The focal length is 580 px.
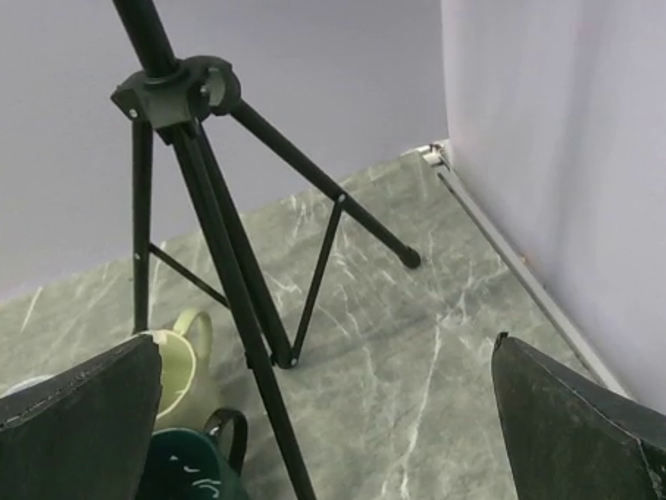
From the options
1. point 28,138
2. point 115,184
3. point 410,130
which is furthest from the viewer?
point 410,130

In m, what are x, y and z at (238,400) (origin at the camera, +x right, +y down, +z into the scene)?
(-0.085, 0.136, 0.517)

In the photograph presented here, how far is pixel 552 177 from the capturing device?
506 mm

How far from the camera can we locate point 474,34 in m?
0.560

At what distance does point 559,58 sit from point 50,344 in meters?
0.554

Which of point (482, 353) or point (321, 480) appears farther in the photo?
point (482, 353)

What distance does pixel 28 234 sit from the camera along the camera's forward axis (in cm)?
63.3

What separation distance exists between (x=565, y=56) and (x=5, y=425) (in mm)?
444

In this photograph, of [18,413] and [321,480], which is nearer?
[18,413]

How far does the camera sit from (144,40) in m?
0.301

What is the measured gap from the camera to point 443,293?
558mm

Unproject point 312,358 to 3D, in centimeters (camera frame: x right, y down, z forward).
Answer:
(-1.9, 10.1, 53.5)

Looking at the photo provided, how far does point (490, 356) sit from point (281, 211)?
305 millimetres

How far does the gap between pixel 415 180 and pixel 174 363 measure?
35.2cm

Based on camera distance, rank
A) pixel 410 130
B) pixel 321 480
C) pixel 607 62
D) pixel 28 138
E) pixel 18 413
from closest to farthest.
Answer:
pixel 18 413, pixel 607 62, pixel 321 480, pixel 28 138, pixel 410 130

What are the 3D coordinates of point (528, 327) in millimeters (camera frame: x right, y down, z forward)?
(176, 70, 513)

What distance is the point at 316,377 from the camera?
0.519 m

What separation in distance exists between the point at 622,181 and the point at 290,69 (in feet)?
1.149

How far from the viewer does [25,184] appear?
59.8 centimetres

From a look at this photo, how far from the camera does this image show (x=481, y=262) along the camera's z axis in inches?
22.65

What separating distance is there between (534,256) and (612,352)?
13.1 centimetres

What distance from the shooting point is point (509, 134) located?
1.832ft

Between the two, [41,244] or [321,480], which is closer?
[321,480]
